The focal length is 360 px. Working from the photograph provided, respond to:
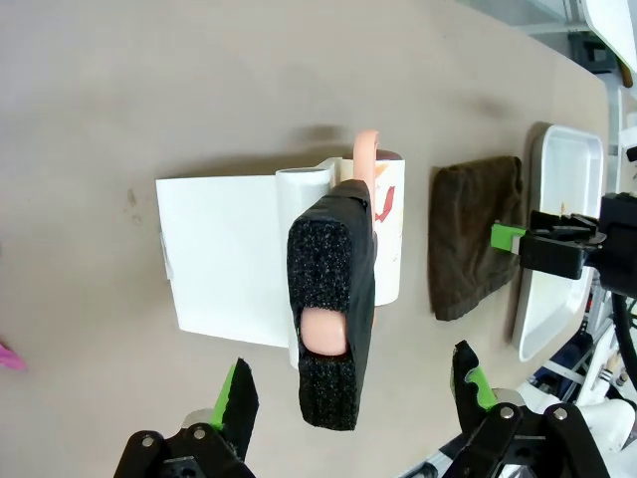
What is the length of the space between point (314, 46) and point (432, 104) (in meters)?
0.13

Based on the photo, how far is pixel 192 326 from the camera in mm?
227

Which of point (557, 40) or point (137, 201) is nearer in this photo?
point (137, 201)

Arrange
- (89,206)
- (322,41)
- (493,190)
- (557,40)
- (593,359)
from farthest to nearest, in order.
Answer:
(557,40) > (593,359) > (493,190) > (322,41) > (89,206)

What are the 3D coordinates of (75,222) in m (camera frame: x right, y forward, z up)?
(-0.148, 0.185, 0.013)

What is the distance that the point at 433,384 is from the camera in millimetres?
415

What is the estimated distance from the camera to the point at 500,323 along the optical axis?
0.47m

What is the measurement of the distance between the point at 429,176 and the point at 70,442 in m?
0.39

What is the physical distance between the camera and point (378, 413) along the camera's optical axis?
0.37 m

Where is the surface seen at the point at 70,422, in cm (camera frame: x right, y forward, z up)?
(-18.9, 20.4, -13.6)

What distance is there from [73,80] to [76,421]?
0.785 ft

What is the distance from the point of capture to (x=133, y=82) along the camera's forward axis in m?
0.18

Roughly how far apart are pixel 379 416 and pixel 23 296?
367mm

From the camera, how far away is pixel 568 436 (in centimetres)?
6.6

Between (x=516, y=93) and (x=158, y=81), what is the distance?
0.40m

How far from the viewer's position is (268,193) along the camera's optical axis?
0.596ft

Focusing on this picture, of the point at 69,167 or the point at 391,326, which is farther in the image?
the point at 391,326

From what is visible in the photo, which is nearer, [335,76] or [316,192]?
[316,192]

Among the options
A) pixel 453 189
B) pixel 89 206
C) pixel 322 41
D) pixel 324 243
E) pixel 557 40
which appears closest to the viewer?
pixel 324 243

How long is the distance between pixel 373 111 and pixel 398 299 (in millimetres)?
176

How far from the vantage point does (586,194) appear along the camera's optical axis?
563mm

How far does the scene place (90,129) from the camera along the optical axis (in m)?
0.18

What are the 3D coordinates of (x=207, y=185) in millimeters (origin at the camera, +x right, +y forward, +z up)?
(-62, 193, 33)
